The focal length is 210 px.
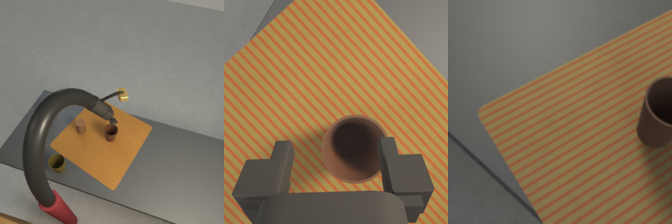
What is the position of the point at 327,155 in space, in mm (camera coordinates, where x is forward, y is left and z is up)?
(241, 10, -50)

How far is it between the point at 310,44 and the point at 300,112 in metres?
0.103

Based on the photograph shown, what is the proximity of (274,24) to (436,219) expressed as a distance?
1.286ft

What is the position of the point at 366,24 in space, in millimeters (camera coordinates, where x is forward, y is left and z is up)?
(317, -47, 135)

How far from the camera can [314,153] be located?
319 millimetres

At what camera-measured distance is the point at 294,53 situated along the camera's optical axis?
1.039 feet

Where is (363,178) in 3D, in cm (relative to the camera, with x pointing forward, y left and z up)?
(23.2, -3.1, -7.4)

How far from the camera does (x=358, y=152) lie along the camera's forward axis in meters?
0.310

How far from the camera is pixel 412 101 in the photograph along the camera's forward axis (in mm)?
319

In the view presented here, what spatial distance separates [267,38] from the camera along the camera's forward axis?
1.038 feet

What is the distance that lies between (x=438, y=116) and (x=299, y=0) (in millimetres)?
279

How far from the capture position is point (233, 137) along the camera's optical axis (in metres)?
0.317

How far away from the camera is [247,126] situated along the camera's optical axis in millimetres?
317

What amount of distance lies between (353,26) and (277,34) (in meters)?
0.117

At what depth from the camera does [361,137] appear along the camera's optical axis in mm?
315

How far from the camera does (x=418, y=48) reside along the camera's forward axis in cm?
31.9

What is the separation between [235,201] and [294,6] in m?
0.308
